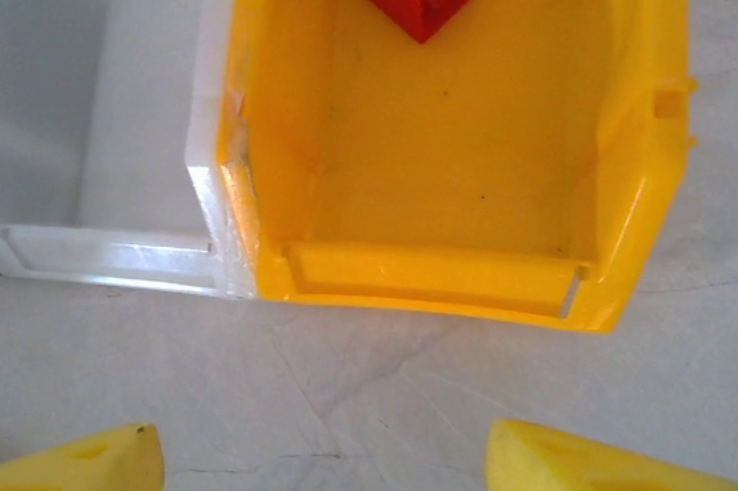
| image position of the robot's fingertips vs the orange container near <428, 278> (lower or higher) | lower |
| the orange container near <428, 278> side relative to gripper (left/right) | right |
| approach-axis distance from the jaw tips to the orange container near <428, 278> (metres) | 0.087 |
